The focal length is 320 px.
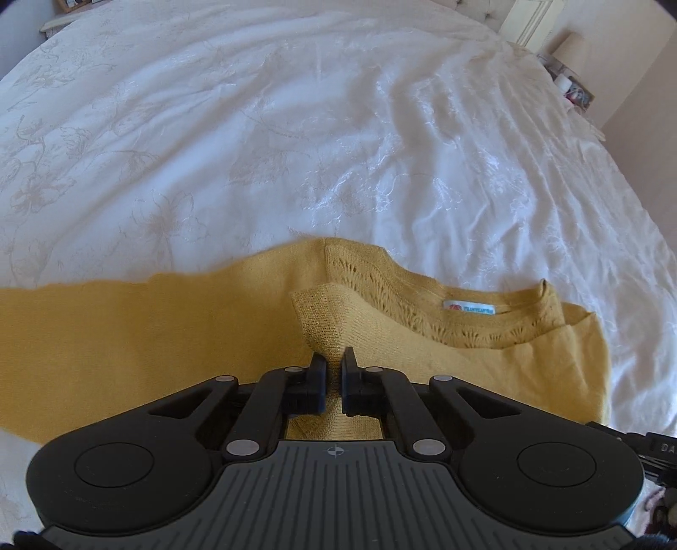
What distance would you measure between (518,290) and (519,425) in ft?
0.930

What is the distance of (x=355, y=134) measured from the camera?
33.9 centimetres

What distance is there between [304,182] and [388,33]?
1.968 feet

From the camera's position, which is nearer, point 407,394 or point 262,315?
point 407,394

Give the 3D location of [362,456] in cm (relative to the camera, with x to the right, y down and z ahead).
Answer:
(0.6, 3.8, 6.1)

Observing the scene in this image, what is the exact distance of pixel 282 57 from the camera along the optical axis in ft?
1.284

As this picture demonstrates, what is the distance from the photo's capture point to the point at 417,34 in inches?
24.35

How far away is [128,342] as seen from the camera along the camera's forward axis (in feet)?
0.591

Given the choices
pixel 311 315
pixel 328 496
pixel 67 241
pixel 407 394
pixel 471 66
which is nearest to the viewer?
pixel 328 496

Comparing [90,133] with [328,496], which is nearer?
[328,496]

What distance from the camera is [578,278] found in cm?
34.8

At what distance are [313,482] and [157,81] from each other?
454 mm

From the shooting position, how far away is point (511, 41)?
1056mm

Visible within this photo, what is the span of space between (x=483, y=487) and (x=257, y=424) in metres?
0.054

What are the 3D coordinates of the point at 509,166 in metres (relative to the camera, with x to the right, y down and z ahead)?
(0.279, -0.185, 0.421)

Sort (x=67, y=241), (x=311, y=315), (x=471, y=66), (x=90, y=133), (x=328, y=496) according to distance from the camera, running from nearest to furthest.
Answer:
(x=328, y=496)
(x=311, y=315)
(x=67, y=241)
(x=90, y=133)
(x=471, y=66)

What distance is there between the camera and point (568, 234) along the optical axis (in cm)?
39.0

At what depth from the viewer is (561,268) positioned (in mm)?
345

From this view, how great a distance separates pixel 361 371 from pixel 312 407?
22 mm

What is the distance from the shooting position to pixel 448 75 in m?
0.547

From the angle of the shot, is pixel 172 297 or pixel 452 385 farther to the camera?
pixel 172 297

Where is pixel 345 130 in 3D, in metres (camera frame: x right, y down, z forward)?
(0.013, -0.178, 0.338)

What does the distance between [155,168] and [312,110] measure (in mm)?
199
